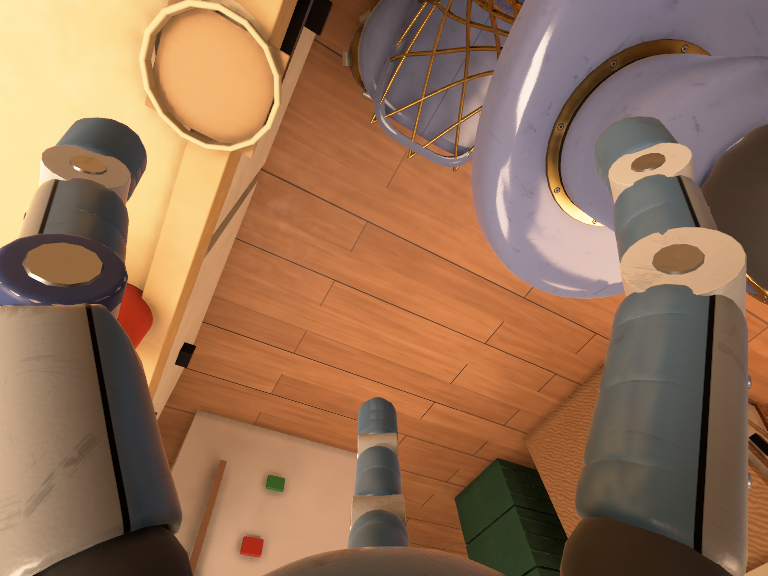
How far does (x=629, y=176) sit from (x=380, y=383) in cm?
183.7

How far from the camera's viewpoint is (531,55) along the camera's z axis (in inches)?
12.58

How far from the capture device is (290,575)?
32 millimetres

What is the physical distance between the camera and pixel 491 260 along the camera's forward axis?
154.9 cm

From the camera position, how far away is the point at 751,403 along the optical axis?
6.413 ft

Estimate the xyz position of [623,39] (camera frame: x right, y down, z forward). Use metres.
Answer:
(0.190, -0.198, 0.309)

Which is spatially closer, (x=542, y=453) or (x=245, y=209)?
(x=245, y=209)

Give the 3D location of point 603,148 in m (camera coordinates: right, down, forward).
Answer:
(0.059, -0.038, 0.105)

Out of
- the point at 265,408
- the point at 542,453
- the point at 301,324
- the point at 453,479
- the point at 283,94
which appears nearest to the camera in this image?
the point at 283,94

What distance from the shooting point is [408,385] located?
188.2 cm

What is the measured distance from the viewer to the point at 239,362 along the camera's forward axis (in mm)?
1724

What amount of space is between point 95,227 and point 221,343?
1.73 metres

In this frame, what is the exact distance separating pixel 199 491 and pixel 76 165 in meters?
1.85

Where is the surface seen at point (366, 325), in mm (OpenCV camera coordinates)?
(-75, 161, 1671)

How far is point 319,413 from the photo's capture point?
6.354 feet

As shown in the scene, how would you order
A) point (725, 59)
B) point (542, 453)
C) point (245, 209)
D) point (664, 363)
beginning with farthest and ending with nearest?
point (542, 453) → point (245, 209) → point (725, 59) → point (664, 363)

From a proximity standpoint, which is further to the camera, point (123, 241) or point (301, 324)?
point (301, 324)

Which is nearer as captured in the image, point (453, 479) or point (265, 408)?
point (265, 408)

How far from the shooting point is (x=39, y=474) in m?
0.05

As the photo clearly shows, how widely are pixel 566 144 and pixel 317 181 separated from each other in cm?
109.4

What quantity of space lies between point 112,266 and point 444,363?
71.70 inches

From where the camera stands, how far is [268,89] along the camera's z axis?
354mm

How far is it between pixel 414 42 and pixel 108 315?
979 millimetres
